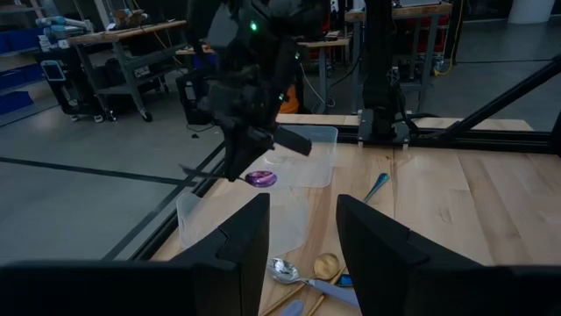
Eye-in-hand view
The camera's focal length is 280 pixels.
whats the distance to the purple bowl at (262,179) from the gripper fingers
No need to be exact. 14 inches
